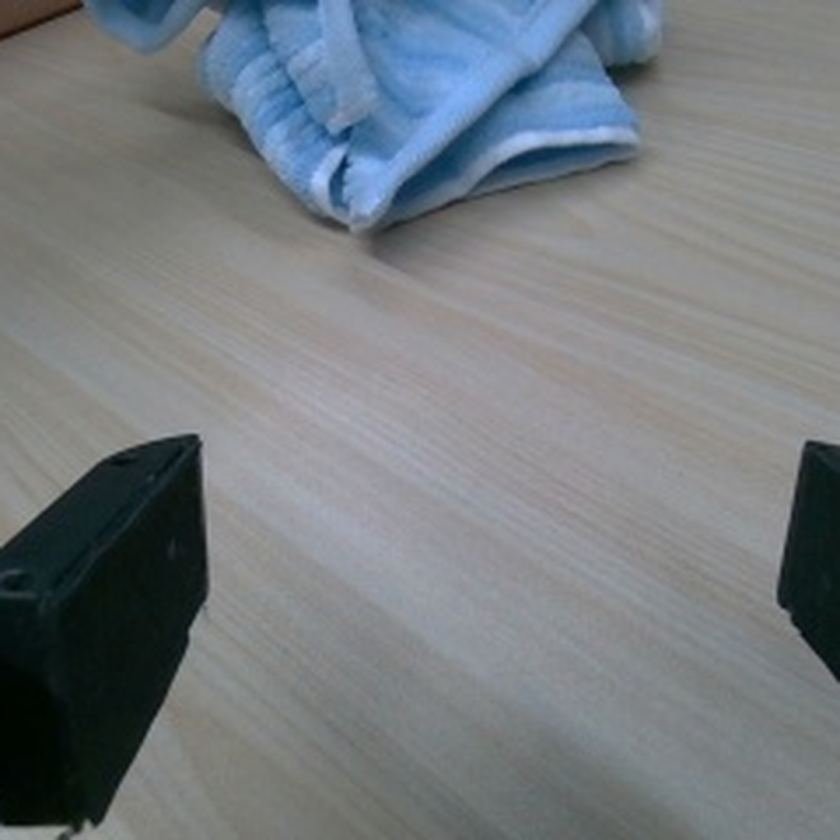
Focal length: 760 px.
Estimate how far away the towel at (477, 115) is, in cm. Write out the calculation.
Real span ≈ 12.6 cm
Edge pixels: (236, 115), (631, 115)
Span in pixels = 631 − 236 = 395 px
Depth = focal length × real span ÷ span in pixels = 760 × 12.6 ÷ 395 = 24.2 cm
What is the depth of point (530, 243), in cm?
22.8
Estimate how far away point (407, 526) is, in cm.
16.5
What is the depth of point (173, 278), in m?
0.230
